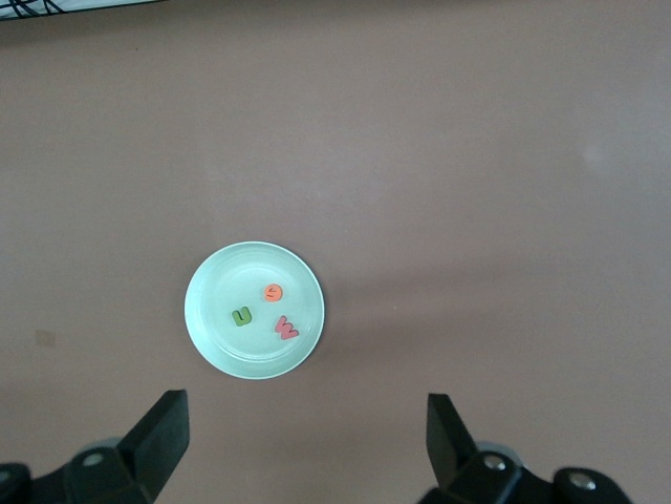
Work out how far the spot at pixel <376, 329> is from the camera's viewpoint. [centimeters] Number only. 60.0
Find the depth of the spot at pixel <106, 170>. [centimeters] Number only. 58.7
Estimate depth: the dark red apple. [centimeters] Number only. No dark red apple in this image.
